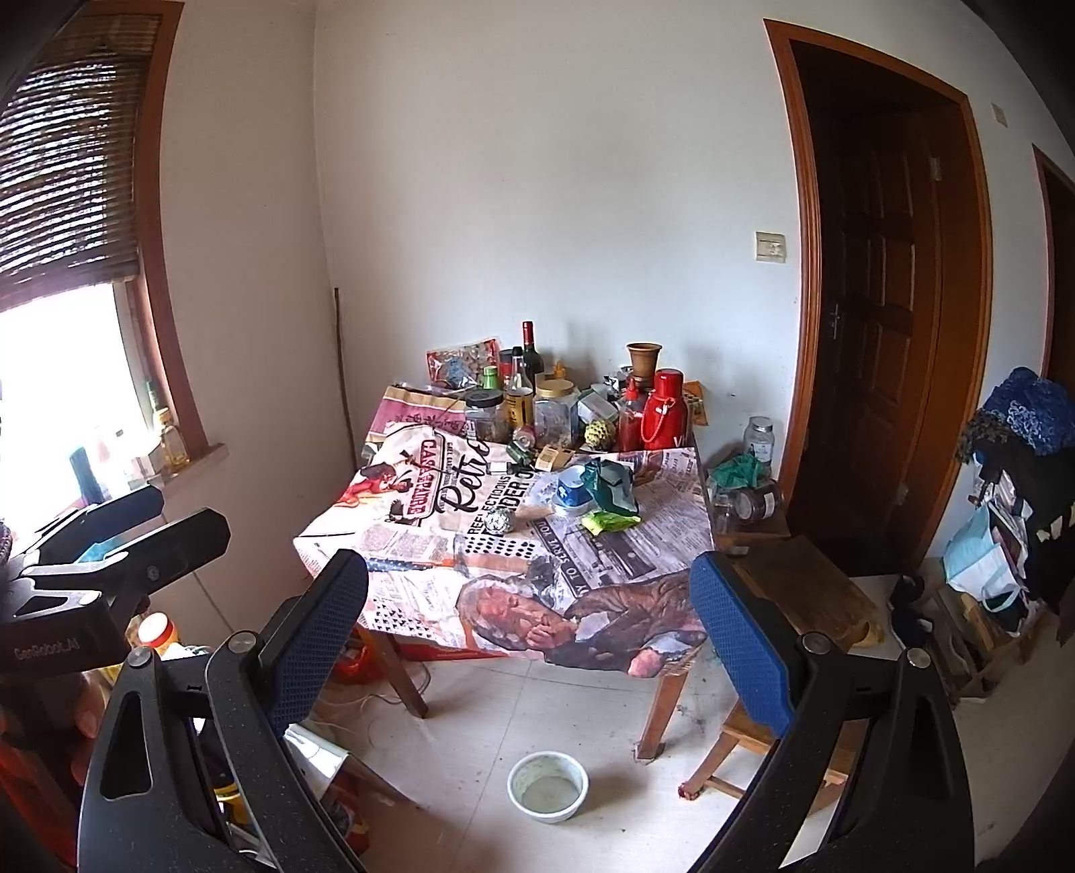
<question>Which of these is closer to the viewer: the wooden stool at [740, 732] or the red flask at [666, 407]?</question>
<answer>the wooden stool</answer>
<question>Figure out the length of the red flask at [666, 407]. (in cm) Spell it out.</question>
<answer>seventeen centimetres</answer>
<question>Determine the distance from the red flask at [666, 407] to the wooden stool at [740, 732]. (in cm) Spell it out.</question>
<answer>sixty-six centimetres</answer>
